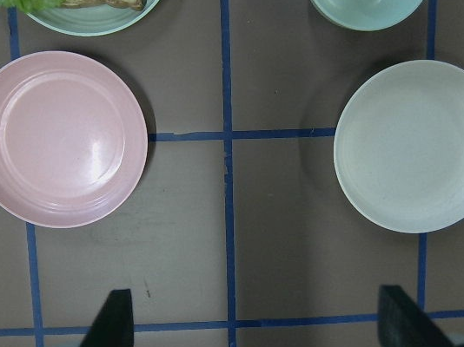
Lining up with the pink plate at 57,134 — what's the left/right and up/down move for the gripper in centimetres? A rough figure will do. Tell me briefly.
Go 21 cm to the left and 4 cm up.

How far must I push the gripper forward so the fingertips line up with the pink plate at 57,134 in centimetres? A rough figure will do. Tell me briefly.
Still 32 cm.

